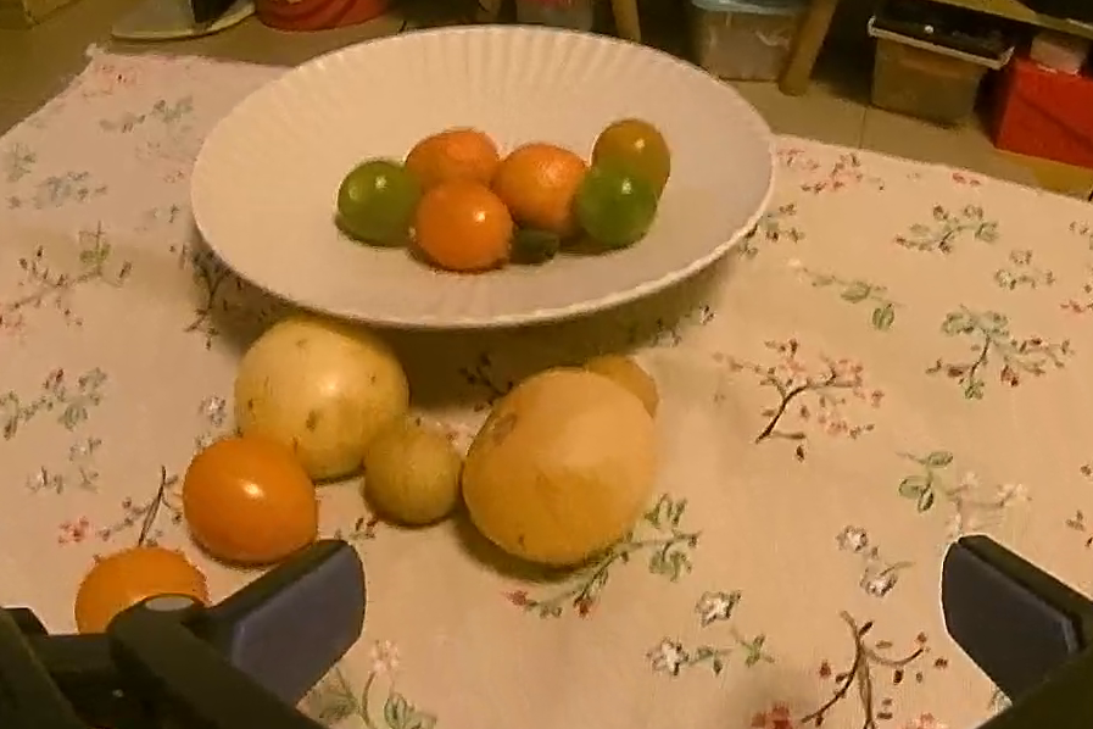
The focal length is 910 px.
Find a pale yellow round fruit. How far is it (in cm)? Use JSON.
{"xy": [562, 463], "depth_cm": 21.2}
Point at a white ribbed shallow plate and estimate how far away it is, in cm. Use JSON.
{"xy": [271, 166], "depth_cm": 31.9}
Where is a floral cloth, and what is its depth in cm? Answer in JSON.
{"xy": [920, 359], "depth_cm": 29.5}
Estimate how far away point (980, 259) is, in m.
0.35
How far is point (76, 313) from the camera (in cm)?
29.0
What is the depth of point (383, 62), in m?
0.38
